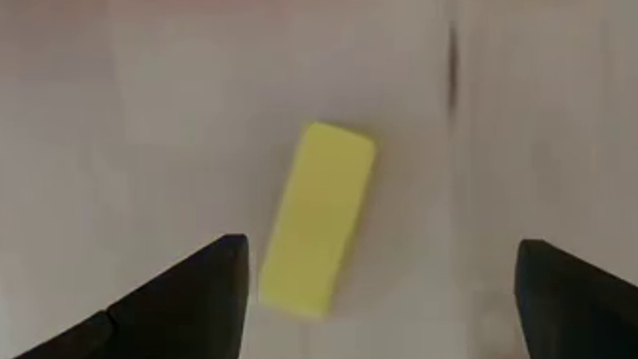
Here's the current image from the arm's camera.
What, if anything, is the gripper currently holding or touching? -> The gripper does not appear to be holding or touching anything.
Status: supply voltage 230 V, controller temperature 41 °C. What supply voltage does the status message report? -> The reported supply voltage is 230 V.
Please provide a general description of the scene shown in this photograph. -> A yellow rectangular object lies at an angle on a pale, slightly blurred surface that resembles light wood. Two dark gripper fingers enter the view from the lower left and lower right. A dark narrow mark is visible on the surface towards the upper right.
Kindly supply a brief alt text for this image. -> Yellow block between open dark gripper fingers
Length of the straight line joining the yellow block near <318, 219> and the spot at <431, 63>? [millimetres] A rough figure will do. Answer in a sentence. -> From the yellow block near <318, 219> to the spot at <431, 63> it is 56 millimeters.
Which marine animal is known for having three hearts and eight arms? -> The octopus
